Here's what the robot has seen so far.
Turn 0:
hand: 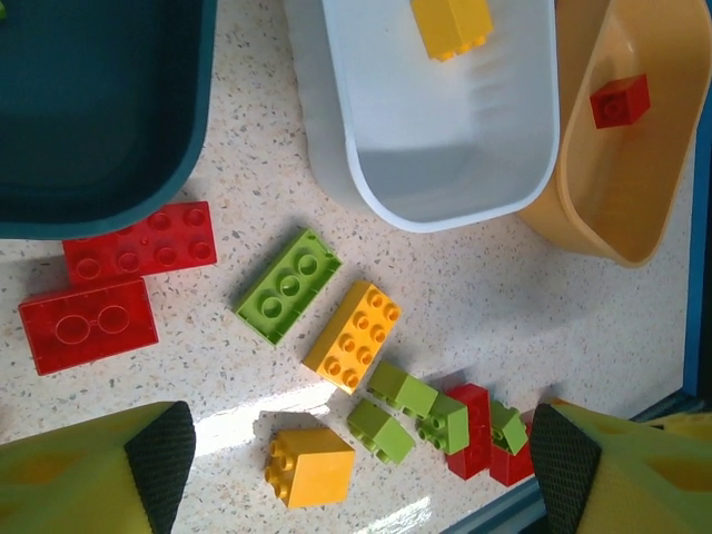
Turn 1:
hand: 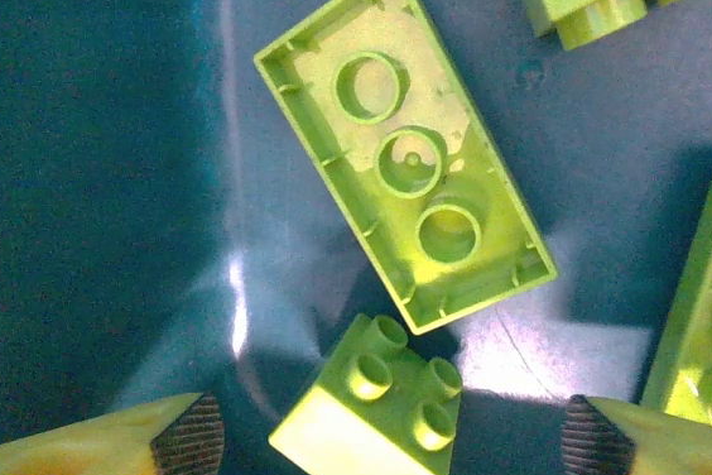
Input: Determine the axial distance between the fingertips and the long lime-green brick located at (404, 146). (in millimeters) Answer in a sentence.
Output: The fingertips would come level with the long lime-green brick located at (404, 146) after a forward move of 27 mm.
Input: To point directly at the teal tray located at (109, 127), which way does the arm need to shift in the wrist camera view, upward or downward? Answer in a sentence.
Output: In my own camera frame, to point at the teal tray located at (109, 127) I have to go up.
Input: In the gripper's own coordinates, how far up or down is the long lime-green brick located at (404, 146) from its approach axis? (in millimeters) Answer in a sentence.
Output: In the end effector frame, the vertical misalignment between the approach axis and the long lime-green brick located at (404, 146) is 45 mm up.
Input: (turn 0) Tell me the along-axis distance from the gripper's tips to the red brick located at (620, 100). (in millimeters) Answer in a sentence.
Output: The gripper's remaining advance to be level with the red brick located at (620, 100) is 341 mm.
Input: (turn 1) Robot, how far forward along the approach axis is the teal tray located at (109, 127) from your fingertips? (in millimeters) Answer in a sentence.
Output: The axial distance from the jaws to the teal tray located at (109, 127) is 21 mm.
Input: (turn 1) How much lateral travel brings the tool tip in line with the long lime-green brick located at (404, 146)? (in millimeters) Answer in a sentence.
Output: The side-to-side move that centers the gripper on the long lime-green brick located at (404, 146) is 2 mm to the right.
